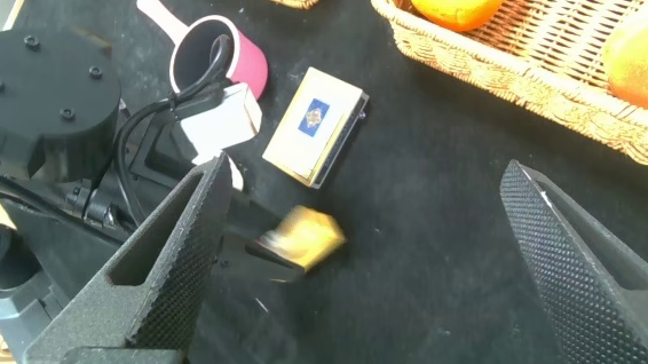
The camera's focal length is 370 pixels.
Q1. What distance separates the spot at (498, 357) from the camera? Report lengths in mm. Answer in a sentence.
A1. The range from the camera to the spot at (498, 357) is 258 millimetres.

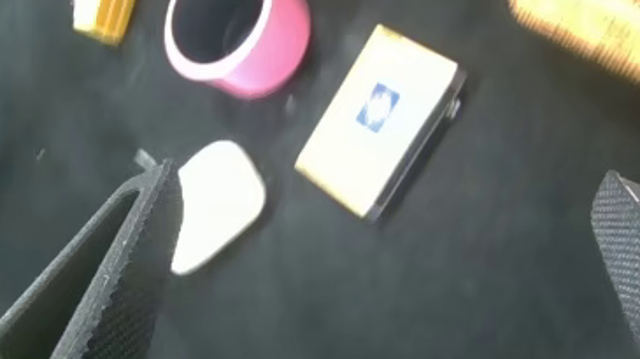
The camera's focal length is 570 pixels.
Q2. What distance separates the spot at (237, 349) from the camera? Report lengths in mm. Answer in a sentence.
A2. The range from the camera to the spot at (237, 349) is 384 millimetres.

